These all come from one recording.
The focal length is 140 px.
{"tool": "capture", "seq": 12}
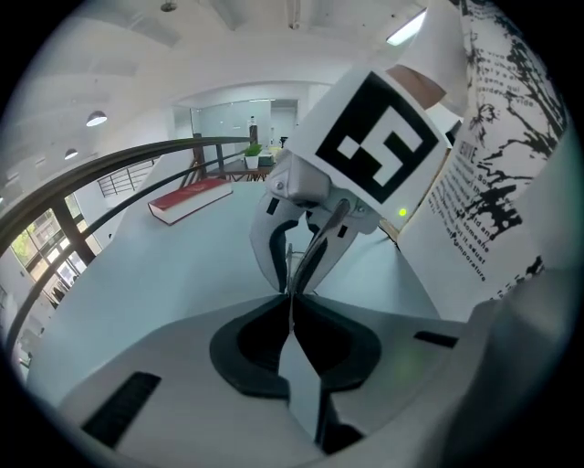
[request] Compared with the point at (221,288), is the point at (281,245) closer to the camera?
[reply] Yes
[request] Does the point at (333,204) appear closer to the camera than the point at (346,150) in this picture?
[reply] No
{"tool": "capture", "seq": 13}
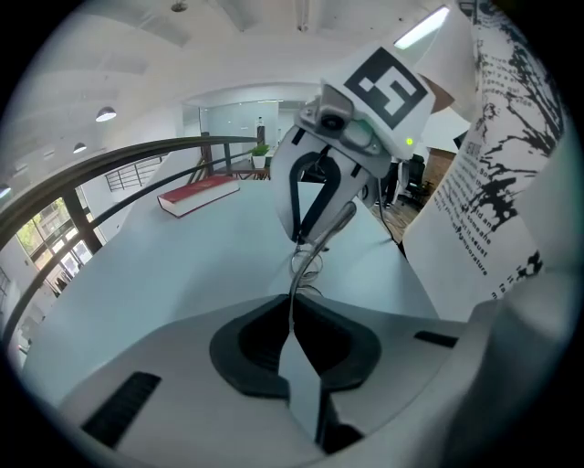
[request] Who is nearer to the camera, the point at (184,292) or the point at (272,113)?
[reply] The point at (184,292)
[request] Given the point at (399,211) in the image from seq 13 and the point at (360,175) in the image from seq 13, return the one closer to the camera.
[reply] The point at (360,175) in the image from seq 13
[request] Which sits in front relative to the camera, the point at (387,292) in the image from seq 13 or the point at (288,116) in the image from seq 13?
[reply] The point at (387,292) in the image from seq 13
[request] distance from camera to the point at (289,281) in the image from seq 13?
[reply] About 8.2 inches
